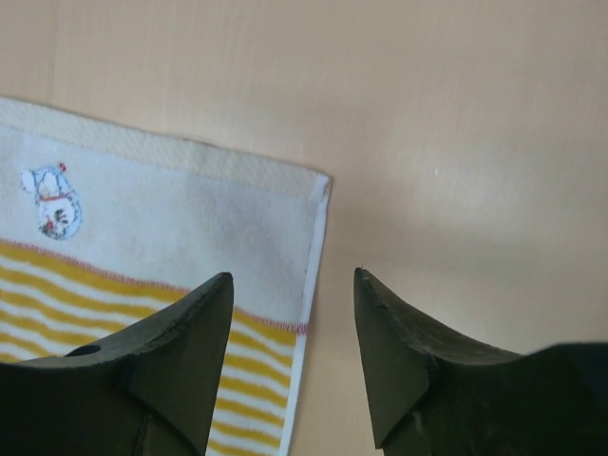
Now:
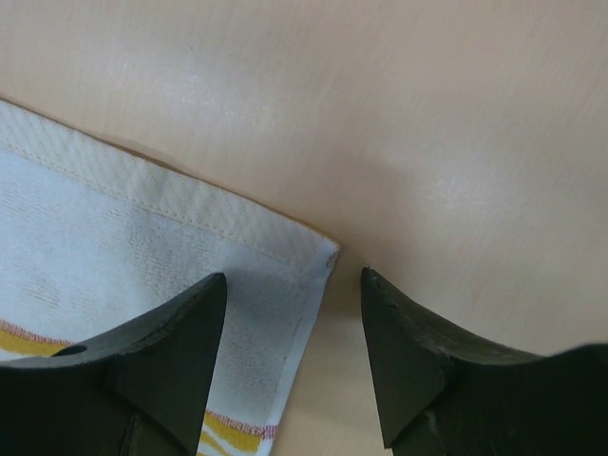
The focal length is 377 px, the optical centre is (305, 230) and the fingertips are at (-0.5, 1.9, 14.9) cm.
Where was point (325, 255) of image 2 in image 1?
[321, 185]
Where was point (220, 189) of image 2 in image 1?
[245, 153]
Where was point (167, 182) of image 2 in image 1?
[209, 154]
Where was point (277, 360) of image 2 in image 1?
[300, 273]
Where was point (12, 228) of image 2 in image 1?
[112, 205]
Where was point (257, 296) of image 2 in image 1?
[279, 223]
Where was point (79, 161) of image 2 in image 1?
[151, 150]
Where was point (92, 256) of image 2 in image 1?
[164, 214]
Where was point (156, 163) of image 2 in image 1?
[200, 143]
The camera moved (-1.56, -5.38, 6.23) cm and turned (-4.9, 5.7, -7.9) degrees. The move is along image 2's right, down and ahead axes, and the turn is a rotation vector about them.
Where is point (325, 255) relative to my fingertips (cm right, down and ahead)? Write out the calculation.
In image 1: (321, 185)
Lens distortion: small
Corrected for the turn = (321, 185) rotated by (4.9, -5.7, 7.9) degrees = (292, 152)
Disparity in y = 152 - 255 = -103 px
Pixels from centre = 152 - 230 = -78 px
Depth = (focal length * move down - pixels from centre * move ahead) / disparity = (377 * (-5.38) - (-78) * 6.23) / (-103) = (-2028.26 - (-485.94)) / (-103) = -1542.32 / (-103) = 15.0 cm
Right of the camera = (x - centre x) * depth / focal length = (325 - 305) * 15.0 / 377 = 0.8 cm
Down from the camera = (y - centre y) * depth / focal length = (255 - 230) * 15.0 / 377 = 1.0 cm
From the fingertips = (right, down, depth) - fingertips = (0.8, 1.0, 15.0) - (-0.5, 1.9, 14.9) = (1.3, -0.9, 0.1) cm
Would the fingertips close on that exact spot? maybe
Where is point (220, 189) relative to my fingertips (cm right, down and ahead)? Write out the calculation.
In image 1: (245, 153)
Lens distortion: small
Corrected for the turn = (245, 153) rotated by (4.9, -5.7, 7.9) degrees = (218, 106)
Disparity in y = 106 - 189 = -83 px
Pixels from centre = 106 - 230 = -124 px
Depth = (focal length * move down - pixels from centre * move ahead) / disparity = (377 * (-5.38) - (-124) * 6.23) / (-83) = (-2028.26 - (-772.52)) / (-83) = -1255.74 / (-83) = 15.1 cm
Right of the camera = (x - centre x) * depth / focal length = (220 - 305) * 15.1 / 377 = -3.4 cm
Down from the camera = (y - centre y) * depth / focal length = (189 - 230) * 15.1 / 377 = -1.6 cm
From the fingertips = (right, down, depth) - fingertips = (-3.4, -1.6, 15.1) - (-0.5, 1.9, 14.9) = (-2.9, -3.5, 0.2) cm
Would the fingertips close on that exact spot? no
